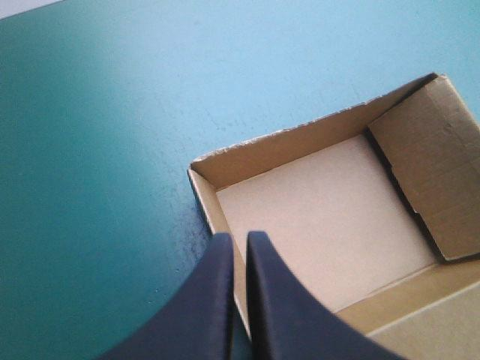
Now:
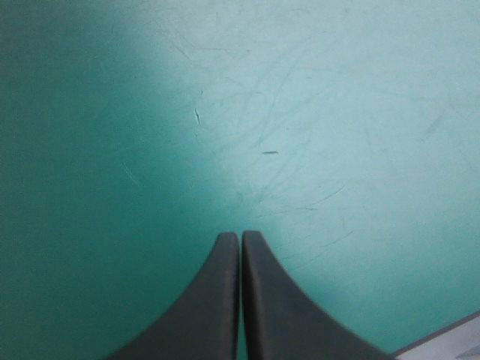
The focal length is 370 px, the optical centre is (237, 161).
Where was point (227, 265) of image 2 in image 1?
on the gripper
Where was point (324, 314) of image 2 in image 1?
on the gripper
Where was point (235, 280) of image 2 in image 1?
on the gripper
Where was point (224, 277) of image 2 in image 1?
on the gripper
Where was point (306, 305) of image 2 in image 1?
on the gripper
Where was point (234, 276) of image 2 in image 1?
on the gripper
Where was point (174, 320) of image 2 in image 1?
on the gripper
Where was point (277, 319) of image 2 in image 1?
on the gripper
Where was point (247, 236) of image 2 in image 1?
on the gripper
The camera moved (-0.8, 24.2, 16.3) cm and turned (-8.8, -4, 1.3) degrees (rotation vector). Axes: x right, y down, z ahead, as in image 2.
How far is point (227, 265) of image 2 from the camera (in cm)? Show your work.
Match in image 1: it moves with the camera, so can't triangulate
Estimated depth: about 9.3 cm
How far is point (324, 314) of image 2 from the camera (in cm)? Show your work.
Match in image 1: it moves with the camera, so can't triangulate
Estimated depth: about 7.3 cm
